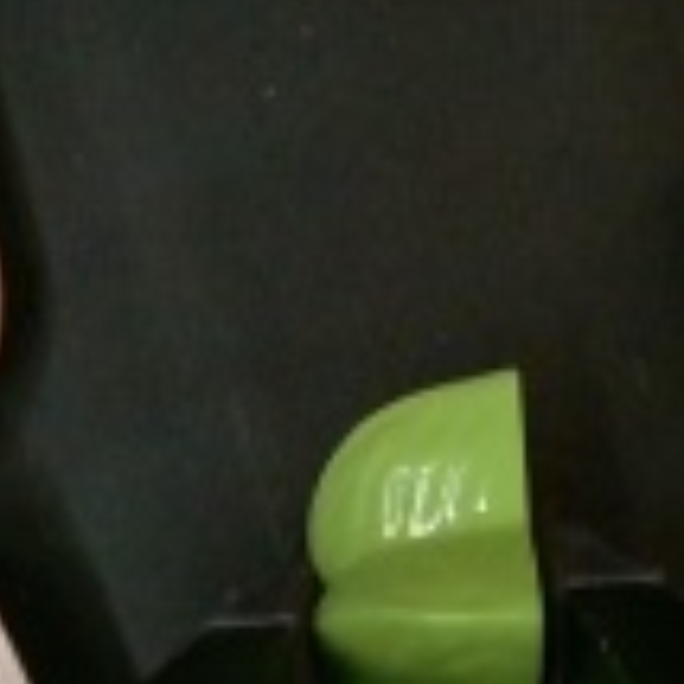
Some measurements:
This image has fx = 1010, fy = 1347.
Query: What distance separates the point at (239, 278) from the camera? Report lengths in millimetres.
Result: 179 mm
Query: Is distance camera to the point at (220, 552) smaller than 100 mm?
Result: no
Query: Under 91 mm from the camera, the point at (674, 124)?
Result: no
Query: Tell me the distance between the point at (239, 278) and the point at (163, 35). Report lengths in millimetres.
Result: 35 mm
